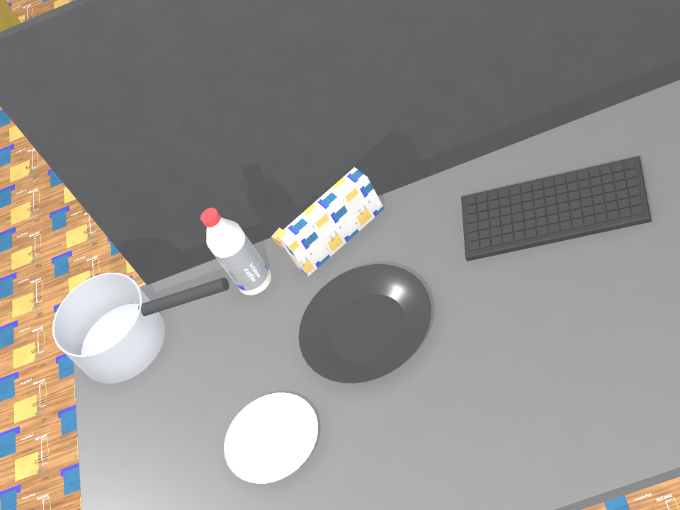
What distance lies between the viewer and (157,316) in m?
2.309

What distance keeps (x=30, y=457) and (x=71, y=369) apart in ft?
0.829

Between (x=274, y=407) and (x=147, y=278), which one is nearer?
(x=274, y=407)

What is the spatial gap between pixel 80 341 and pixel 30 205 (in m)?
1.551

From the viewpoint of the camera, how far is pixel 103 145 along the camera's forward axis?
261.9 cm

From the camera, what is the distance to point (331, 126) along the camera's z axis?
268.7cm

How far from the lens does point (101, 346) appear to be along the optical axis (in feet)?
7.709

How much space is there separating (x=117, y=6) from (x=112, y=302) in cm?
52.7

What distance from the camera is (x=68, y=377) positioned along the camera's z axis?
3.388 m

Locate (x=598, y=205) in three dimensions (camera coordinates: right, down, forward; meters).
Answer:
(0.413, -0.080, 2.132)

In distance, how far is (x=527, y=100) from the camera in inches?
107.38

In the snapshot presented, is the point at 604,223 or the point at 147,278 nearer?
the point at 604,223

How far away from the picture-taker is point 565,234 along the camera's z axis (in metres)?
2.125

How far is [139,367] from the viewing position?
2.280 m

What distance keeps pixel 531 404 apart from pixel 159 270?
117.7 cm

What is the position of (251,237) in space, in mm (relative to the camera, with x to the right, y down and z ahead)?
(-192, -38, 2896)

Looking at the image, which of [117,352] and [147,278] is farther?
[147,278]
